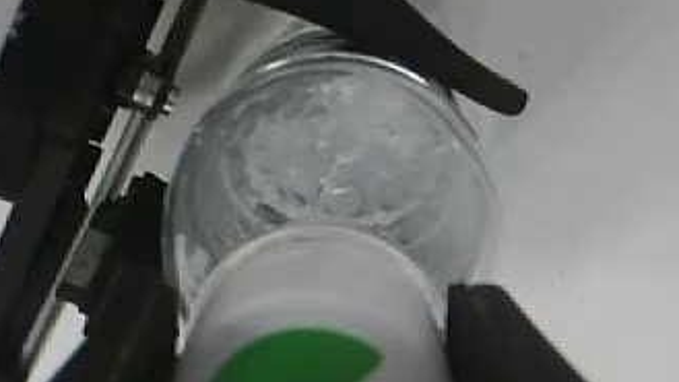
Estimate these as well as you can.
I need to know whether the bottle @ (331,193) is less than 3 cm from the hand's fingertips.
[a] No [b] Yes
a
